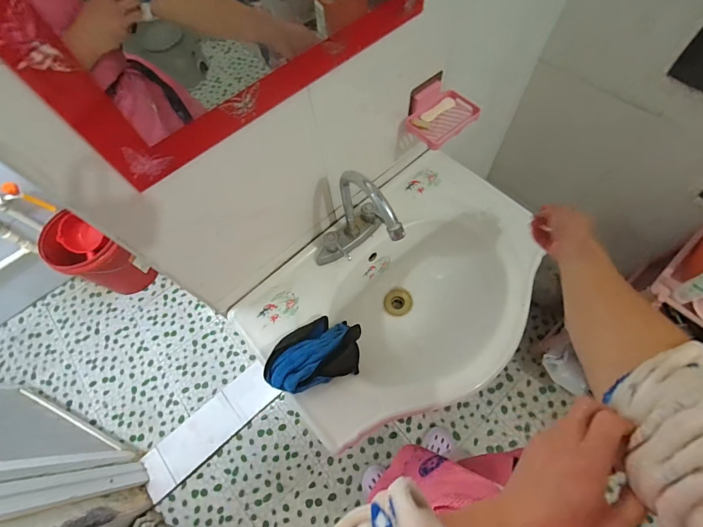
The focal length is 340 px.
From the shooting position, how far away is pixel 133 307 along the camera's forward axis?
68.07 inches

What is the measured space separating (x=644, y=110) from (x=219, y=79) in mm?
2375

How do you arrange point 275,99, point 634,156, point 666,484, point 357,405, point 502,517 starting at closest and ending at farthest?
point 666,484, point 502,517, point 275,99, point 357,405, point 634,156

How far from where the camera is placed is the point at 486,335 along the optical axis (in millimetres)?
641

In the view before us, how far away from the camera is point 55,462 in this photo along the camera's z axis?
105.0 centimetres

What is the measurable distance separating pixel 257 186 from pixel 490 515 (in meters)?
0.498

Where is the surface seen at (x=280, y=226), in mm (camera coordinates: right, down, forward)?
(-133, -70, 638)

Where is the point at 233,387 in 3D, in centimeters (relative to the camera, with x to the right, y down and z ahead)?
(-51.4, 54.0, 146.5)

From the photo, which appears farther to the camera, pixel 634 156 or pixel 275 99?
pixel 634 156

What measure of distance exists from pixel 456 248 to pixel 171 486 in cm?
140.5

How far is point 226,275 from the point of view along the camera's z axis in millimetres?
623

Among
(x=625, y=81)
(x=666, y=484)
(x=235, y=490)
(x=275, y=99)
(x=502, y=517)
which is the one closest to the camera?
(x=666, y=484)

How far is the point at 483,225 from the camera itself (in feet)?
2.328

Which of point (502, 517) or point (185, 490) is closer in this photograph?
point (502, 517)

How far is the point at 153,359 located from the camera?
1599 mm

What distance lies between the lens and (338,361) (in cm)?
60.7

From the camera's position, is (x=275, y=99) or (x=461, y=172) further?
(x=461, y=172)

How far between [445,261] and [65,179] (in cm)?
63.2

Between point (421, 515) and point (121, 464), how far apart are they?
4.694 feet

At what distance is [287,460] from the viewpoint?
129.9 cm

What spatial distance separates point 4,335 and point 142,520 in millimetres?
1275

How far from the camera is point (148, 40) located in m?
2.001

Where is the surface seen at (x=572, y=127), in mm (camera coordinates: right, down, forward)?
(630, -389, 962)
